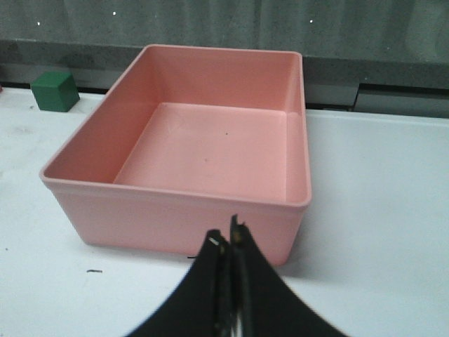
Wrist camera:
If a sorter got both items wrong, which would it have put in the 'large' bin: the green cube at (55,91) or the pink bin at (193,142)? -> the green cube
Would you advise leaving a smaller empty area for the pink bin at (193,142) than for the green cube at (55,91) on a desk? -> no
